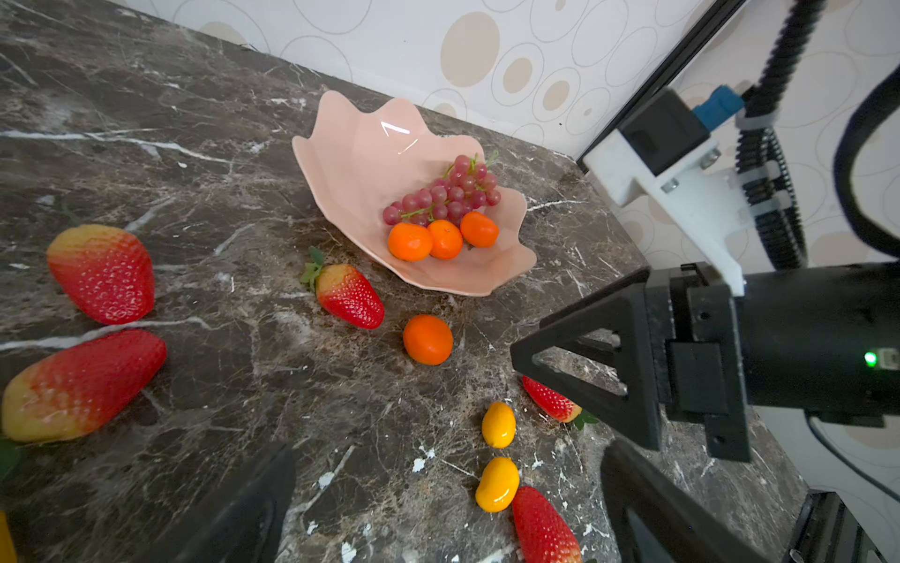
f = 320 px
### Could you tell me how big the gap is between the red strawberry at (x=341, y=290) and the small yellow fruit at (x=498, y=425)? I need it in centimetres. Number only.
11.2

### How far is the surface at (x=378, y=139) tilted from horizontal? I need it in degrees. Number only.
41

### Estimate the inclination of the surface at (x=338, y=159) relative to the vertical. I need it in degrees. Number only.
48

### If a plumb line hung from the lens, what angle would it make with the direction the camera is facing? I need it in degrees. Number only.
47

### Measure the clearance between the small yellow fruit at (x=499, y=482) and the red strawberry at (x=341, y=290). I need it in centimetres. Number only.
13.1

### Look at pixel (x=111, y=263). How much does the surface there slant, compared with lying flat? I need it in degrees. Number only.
17

